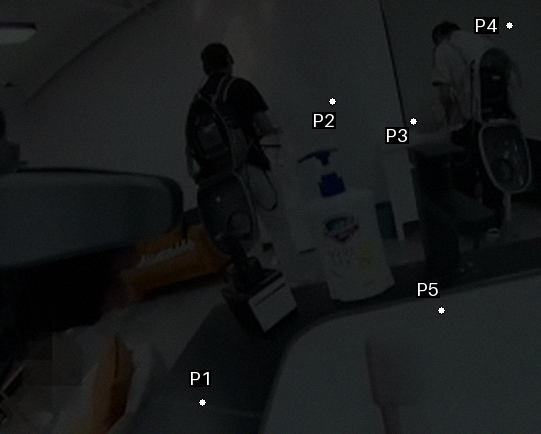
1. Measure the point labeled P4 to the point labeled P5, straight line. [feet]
About 10.1 feet.
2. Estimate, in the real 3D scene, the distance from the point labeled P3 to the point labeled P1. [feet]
About 9.1 feet.
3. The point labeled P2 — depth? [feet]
About 8.8 feet.
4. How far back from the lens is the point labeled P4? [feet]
About 6.7 feet.
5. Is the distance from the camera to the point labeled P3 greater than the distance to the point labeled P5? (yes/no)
Yes.
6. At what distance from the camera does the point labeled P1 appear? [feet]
About 1.1 feet.
